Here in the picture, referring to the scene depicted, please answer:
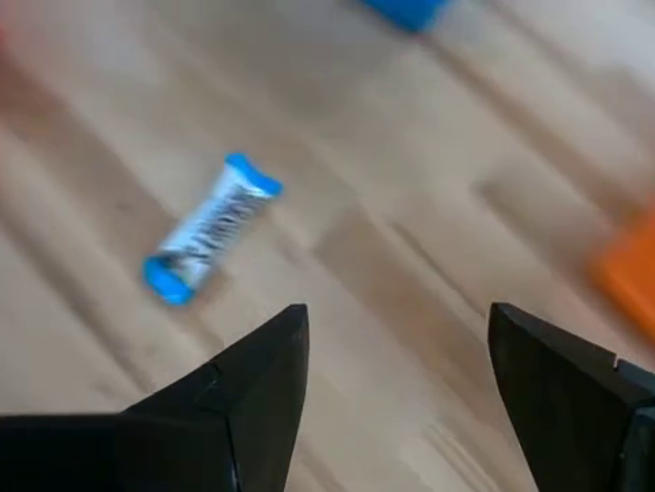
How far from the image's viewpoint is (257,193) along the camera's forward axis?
26.2 centimetres

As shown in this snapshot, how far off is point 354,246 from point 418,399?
0.095m

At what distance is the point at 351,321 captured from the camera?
258mm

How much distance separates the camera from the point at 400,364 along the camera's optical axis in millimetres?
251

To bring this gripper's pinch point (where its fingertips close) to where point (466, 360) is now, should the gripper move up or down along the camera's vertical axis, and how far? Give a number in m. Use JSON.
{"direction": "down", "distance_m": 0.046}

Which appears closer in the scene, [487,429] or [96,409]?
[487,429]

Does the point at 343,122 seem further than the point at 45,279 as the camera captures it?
No

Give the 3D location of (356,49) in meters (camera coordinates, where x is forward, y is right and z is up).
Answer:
(0.271, 0.018, 0.120)

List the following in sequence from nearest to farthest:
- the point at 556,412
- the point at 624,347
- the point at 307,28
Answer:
the point at 556,412 → the point at 624,347 → the point at 307,28

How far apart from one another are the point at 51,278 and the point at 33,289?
0.52 inches

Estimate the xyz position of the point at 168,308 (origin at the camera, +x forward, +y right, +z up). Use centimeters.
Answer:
(27.5, -9.5, -3.7)

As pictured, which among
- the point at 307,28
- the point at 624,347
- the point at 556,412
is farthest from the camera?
the point at 307,28

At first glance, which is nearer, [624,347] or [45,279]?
[624,347]

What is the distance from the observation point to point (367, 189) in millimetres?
263

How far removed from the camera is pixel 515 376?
8.9cm

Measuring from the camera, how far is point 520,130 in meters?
0.251

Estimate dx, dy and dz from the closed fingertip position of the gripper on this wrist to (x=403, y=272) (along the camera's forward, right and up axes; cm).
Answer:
(14.8, 2.5, 0.3)

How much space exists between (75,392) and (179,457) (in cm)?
27.8

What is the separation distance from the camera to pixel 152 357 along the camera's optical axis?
0.274m

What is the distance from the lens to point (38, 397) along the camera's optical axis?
283 mm

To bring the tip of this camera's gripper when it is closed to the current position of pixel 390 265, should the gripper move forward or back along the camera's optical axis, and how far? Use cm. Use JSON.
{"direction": "forward", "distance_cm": 14.9}

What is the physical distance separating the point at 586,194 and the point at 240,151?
8.10 inches

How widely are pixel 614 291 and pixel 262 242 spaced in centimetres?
20.1

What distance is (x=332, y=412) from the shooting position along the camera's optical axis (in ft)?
0.837

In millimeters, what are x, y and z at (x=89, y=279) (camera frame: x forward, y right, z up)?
(285, -146, -21)

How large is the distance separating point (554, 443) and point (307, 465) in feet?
0.684

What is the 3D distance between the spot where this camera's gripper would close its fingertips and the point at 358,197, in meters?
0.162
